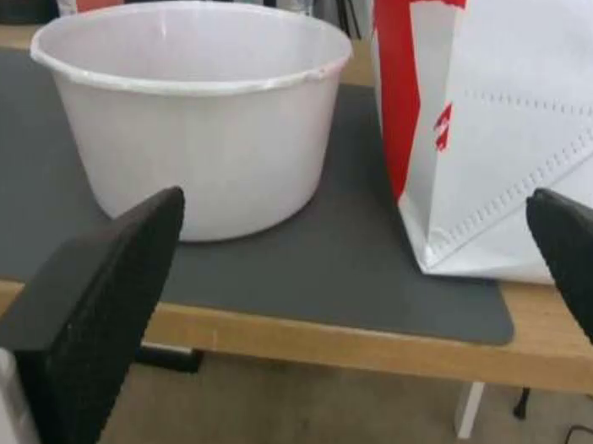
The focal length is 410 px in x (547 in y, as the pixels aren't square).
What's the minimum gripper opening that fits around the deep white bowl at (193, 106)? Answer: roughly 19.8 centimeters
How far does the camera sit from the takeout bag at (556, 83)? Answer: roughly 27.1 centimeters
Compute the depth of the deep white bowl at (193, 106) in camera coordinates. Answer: roughly 26.4 centimeters
